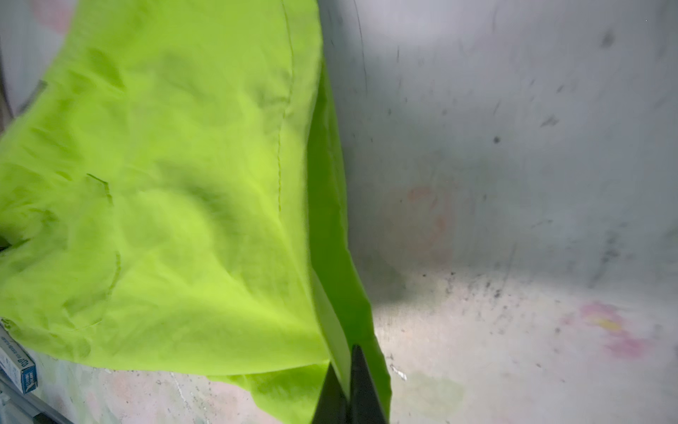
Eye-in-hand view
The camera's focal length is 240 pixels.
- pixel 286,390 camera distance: 15.9 cm.
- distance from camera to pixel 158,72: 16.6 cm.
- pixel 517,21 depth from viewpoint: 10.7 cm.
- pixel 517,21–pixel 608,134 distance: 6.0 cm.
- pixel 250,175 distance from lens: 14.6 cm.
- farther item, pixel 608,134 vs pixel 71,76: Pixel 71,76.
